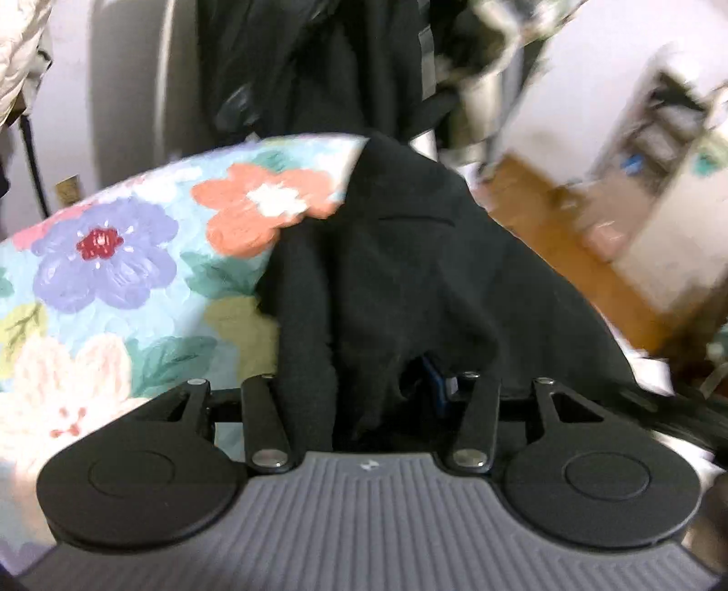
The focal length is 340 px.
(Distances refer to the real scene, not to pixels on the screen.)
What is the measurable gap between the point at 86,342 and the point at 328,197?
29.0 cm

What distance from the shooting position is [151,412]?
7.4 centimetres

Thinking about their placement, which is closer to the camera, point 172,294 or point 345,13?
point 172,294

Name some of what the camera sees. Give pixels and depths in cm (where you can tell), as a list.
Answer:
- floral bed cover (113,272): 22.6 cm
- black garment (409,272)

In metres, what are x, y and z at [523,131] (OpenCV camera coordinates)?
(1.222, -1.274, 2.322)

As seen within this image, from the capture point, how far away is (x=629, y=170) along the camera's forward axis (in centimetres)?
190.2

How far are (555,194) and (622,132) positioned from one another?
31.42 inches

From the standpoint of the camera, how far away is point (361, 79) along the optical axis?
0.629m

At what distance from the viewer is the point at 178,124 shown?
22.81 inches

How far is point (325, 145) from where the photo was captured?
1.539ft

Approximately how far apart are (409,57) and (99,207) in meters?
0.686

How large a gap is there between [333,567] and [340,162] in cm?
45.7

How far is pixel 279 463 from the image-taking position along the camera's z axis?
2.39 inches

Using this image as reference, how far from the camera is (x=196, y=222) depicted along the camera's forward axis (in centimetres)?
29.2

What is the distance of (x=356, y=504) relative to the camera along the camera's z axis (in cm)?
5.1

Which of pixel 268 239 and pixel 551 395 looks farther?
pixel 268 239

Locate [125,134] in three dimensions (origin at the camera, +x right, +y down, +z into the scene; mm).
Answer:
(-647, -414, 656)

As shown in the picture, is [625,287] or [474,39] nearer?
[474,39]
